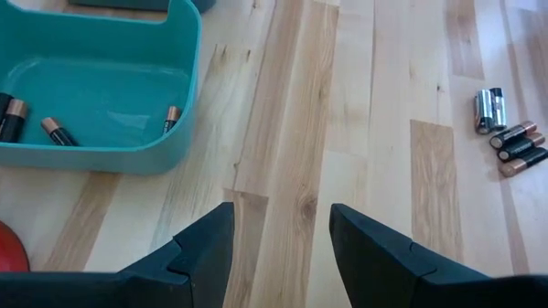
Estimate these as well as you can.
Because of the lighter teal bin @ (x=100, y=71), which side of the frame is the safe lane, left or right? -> Right
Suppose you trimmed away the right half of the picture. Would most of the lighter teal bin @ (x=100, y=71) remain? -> Yes
